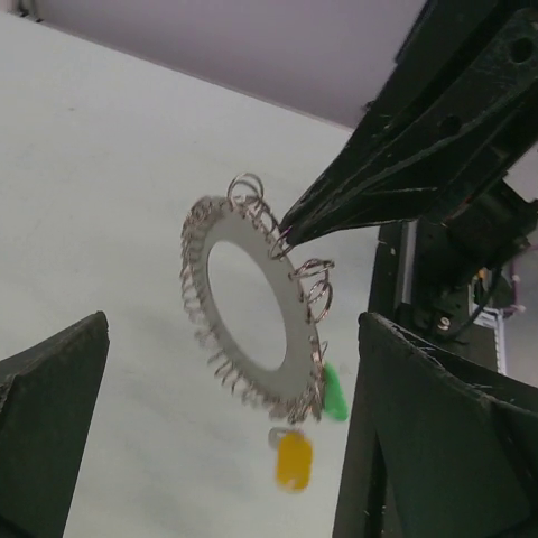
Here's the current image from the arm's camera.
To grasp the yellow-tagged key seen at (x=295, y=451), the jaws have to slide right.
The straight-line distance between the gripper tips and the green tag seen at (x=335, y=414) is 32.7 centimetres.
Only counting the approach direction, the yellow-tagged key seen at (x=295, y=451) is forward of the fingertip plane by 4.9 centimetres.
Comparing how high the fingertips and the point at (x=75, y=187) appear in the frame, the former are lower.
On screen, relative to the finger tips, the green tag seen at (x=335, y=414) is lower.
